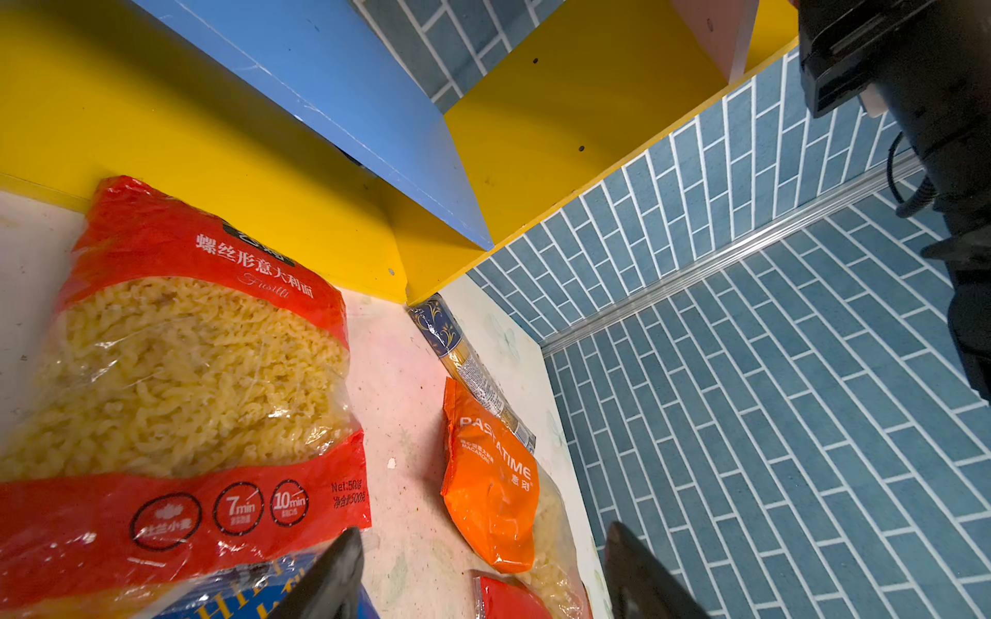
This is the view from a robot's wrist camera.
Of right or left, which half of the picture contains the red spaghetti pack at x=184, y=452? Left.
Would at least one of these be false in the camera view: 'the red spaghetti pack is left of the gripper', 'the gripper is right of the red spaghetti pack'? No.
